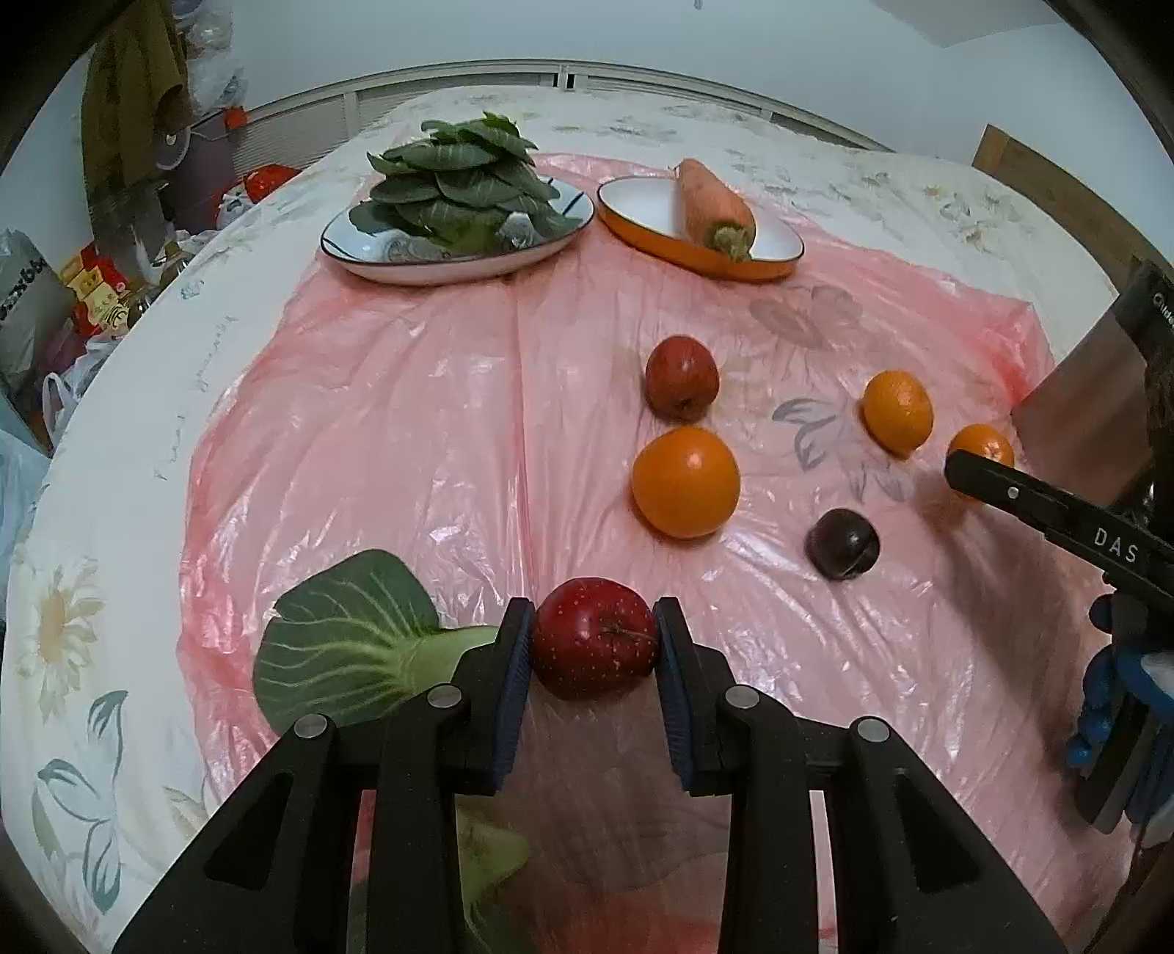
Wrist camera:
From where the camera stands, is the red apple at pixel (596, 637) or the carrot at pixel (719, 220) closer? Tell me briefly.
Going with the red apple.
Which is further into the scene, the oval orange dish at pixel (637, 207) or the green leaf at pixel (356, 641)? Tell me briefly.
The oval orange dish is deeper.
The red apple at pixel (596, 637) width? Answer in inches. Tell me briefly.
Best guess: 1.1 inches.
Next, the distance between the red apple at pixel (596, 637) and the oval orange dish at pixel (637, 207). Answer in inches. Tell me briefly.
Straight line: 13.0 inches.
